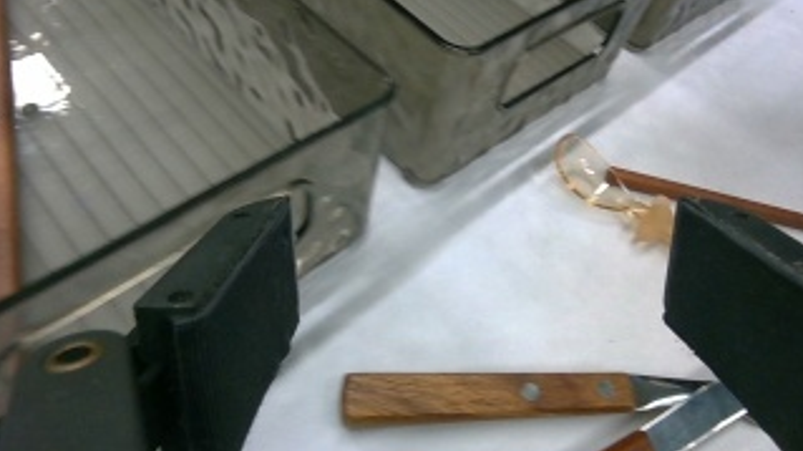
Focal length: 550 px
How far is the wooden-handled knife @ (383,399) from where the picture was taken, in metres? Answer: 0.173 m.
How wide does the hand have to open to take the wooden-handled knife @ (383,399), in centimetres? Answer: 1.3 cm.
